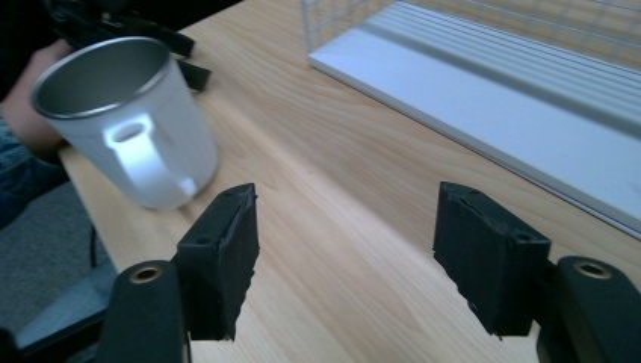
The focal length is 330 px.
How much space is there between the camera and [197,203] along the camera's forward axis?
0.264m

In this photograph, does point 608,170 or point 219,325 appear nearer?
point 219,325

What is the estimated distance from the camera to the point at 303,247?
229 mm

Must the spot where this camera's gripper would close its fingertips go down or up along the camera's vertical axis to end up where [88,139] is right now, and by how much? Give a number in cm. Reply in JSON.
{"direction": "up", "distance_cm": 3.1}

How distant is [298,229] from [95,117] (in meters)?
0.142

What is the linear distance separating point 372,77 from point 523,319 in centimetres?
27.2

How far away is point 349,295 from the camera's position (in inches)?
8.06

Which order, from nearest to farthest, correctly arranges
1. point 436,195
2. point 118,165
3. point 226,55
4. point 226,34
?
1. point 118,165
2. point 436,195
3. point 226,55
4. point 226,34

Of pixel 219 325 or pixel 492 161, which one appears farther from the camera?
pixel 492 161

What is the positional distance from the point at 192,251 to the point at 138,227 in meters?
0.222

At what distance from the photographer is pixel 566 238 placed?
0.211 metres

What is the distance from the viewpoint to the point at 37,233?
1123 millimetres

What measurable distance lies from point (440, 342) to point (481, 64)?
0.819ft

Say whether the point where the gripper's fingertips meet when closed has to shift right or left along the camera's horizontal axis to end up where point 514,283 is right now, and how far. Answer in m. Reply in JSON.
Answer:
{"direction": "right", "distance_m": 0.033}

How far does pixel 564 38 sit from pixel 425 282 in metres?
0.318

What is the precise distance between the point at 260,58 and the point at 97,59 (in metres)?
0.193

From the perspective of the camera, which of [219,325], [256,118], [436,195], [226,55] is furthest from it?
[226,55]

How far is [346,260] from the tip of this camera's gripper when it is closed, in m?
0.117

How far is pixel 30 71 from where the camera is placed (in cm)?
29.5

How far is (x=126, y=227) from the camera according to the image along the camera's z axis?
0.844ft

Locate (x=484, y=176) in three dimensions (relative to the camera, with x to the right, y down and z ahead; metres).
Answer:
(0.125, -0.004, 0.248)

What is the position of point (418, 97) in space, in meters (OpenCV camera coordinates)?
(0.086, -0.073, 0.288)

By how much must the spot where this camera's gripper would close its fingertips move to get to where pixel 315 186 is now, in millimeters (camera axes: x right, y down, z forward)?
(-13, -2, 148)

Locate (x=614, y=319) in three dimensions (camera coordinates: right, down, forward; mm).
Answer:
(48, 23, 53)

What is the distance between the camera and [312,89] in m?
0.338

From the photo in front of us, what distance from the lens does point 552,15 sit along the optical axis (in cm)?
37.1

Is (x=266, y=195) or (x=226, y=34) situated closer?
(x=266, y=195)
